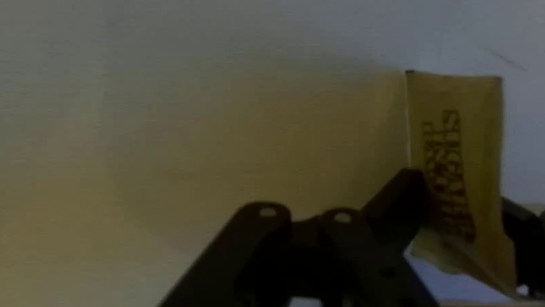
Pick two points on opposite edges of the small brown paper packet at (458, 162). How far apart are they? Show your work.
Physical span ≈ 5.6 cm
Edges: (452, 76), (466, 274)
Span in pixels = √((466 − 452)² + (274 − 76)²) = 198 px
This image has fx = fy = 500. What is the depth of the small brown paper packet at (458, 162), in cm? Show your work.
Distance from the camera = focal length × physical span / span in pixels = 500 × 5.6 / 198 = 14.1 cm
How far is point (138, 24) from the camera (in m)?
0.157
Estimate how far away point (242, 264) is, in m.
0.104
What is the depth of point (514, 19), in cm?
15.6
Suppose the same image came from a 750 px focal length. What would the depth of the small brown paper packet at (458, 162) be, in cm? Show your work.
Distance from the camera = focal length × physical span / span in pixels = 750 × 5.6 / 198 = 21.2 cm
